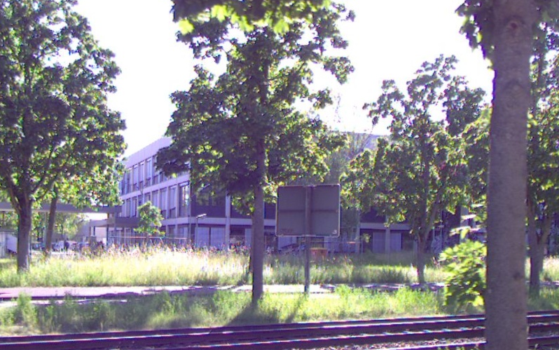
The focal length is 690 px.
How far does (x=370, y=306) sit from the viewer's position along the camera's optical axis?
17.9 m

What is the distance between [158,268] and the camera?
1157 inches

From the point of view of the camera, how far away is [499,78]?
16.2ft

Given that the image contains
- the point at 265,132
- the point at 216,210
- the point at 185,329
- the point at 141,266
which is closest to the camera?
the point at 185,329

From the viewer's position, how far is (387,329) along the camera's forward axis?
607 inches

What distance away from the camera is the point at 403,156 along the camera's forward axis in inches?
1564

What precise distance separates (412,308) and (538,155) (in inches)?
288

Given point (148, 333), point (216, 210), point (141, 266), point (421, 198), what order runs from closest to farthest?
1. point (148, 333)
2. point (141, 266)
3. point (421, 198)
4. point (216, 210)

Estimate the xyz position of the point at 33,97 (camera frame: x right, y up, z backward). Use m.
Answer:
(-8.62, 2.63, -23.58)

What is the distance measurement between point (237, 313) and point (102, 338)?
13.7 ft

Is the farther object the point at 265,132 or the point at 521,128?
the point at 265,132

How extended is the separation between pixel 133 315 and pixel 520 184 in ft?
32.9

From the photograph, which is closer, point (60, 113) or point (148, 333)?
point (148, 333)

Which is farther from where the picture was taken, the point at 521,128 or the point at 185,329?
the point at 185,329

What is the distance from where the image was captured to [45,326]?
39.9 ft

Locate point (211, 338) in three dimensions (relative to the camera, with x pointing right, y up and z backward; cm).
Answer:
(-129, -298, -1285)

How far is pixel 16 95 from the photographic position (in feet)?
88.3

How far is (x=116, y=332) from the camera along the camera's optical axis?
11744 millimetres

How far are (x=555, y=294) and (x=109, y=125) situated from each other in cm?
1626

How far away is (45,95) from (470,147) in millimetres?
14384

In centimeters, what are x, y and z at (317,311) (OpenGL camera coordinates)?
(89, -314, -1652)

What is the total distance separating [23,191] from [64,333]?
15.8 meters

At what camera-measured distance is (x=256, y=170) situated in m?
17.2
